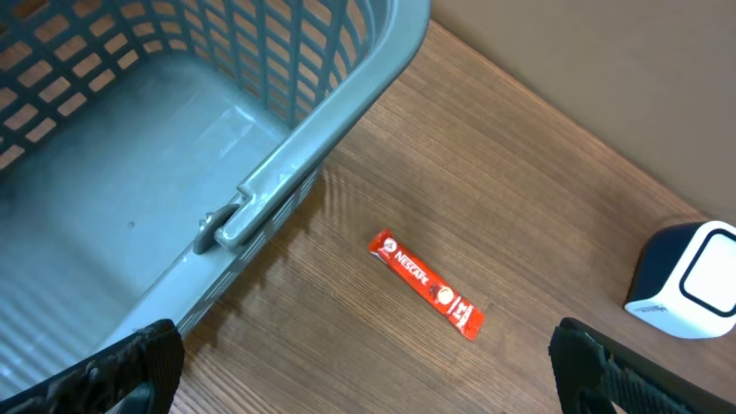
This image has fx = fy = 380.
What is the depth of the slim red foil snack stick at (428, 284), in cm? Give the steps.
Real size ~ 15.8 cm
Opposite edges: (375, 237), (479, 329)
Size in the image = sqrt((479 - 375)**2 + (329 - 237)**2) = 139 px
Distance from the camera = focal length * real size / size in the image = 380 * 15.8 / 139 = 43.2 cm
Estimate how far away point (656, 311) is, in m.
0.424
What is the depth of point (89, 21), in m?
0.333
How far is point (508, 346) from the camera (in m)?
0.425
